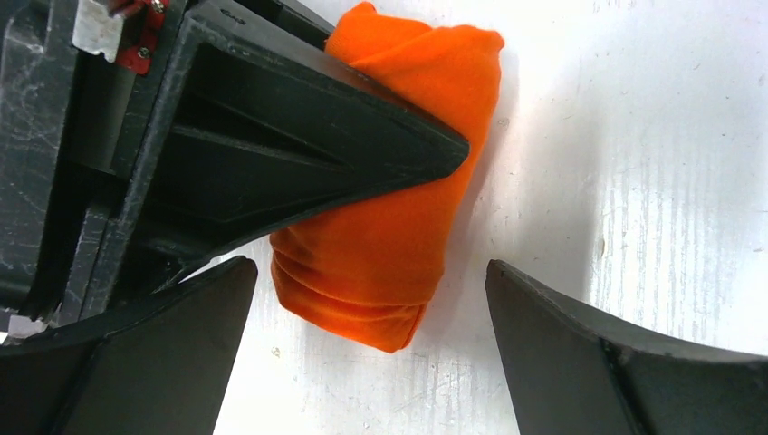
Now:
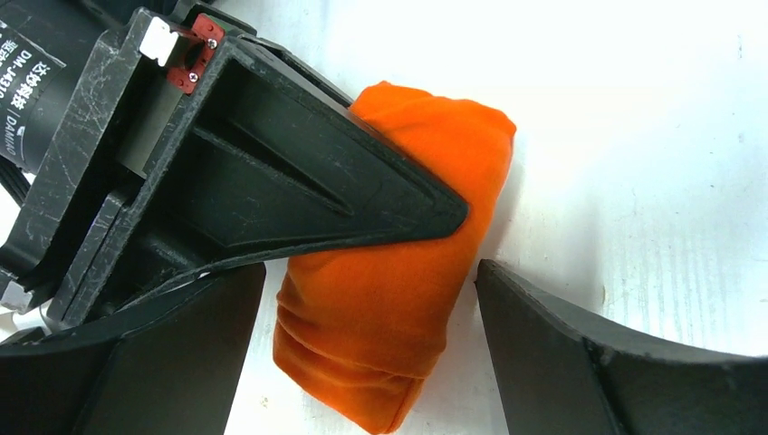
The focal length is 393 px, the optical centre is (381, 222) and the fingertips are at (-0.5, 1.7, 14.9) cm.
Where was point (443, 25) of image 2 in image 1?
out of view
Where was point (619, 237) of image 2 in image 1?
[622, 190]
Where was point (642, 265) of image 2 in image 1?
[643, 218]
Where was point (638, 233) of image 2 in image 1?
[642, 185]
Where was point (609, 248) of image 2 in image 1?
[612, 201]
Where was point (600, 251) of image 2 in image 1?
[601, 204]
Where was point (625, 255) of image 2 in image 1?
[627, 208]
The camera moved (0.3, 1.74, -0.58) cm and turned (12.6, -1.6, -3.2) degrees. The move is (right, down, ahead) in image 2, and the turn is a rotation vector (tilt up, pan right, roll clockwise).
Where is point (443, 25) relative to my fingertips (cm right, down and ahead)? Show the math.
In image 1: out of view, so can't triangulate
Estimated depth ≈ 17.5 cm
Right of the camera = (x − centre x) × depth ÷ focal length = (443 − 381) × 17.5 ÷ 393 = 2.8 cm
Down from the camera = (y − centre y) × depth ÷ focal length = (25 − 222) × 17.5 ÷ 393 = -8.8 cm
Offset = (right, down, depth) − fingertips = (2.8, -8.8, 17.5) − (-0.5, 1.7, 14.9) = (3.3, -10.5, 2.6) cm
If I closed now, would that point be between the fingertips? no
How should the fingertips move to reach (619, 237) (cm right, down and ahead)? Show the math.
In image 1: (622, 190)
Lens distortion: small
With the camera's turn undone = (622, 190) rotated by (-12.6, 1.6, 3.2) degrees = (639, 291)
Shift in y = 291 − 237 = 54 px
Pixels from centre = 291 − 222 = 69 px
Depth = (focal length × move down − pixels from centre × move ahead) ÷ shift = (393 × 1.74 − 69 × (-0.58)) ÷ 54 = (683.82 − (-40.02)) ÷ 54 = 723.84 ÷ 54 = 13.4 cm
Right of the camera = (x − centre x) × depth ÷ focal length = (619 − 381) × 13.4 ÷ 393 = 8.1 cm
Down from the camera = (y − centre y) × depth ÷ focal length = (237 − 222) × 13.4 ÷ 393 = 0.5 cm
Offset = (right, down, depth) − fingertips = (8.1, 0.5, 13.4) − (-0.5, 1.7, 14.9) = (8.6, -1.2, -1.5) cm
If I closed now, would that point be between the fingertips? no
